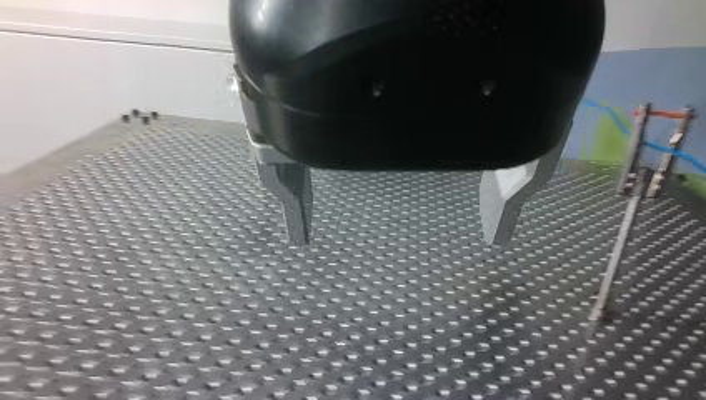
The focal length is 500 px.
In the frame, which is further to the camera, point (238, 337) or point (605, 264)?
point (605, 264)

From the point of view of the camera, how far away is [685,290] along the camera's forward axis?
0.450 m

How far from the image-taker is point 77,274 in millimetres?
402

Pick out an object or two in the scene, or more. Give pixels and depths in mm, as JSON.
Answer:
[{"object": "thin post", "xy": [621, 242], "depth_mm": 375}]

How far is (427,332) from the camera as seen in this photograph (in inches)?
14.56

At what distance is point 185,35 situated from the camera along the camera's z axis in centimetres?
122.6

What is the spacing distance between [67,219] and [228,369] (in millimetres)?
265

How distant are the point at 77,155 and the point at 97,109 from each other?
0.760m

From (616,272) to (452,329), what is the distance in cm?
13.3

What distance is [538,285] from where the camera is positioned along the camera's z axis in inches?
17.25

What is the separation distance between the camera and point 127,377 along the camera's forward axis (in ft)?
1.017

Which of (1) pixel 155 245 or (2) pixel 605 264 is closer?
(1) pixel 155 245

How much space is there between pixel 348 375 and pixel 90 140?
528mm

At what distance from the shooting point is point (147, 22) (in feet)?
4.360

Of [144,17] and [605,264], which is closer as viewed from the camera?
[605,264]

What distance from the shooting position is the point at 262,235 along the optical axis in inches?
18.87

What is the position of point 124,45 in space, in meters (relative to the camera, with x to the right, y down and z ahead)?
(-0.556, -0.403, 1.204)

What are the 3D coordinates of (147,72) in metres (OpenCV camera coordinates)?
(-0.512, -0.347, 1.229)
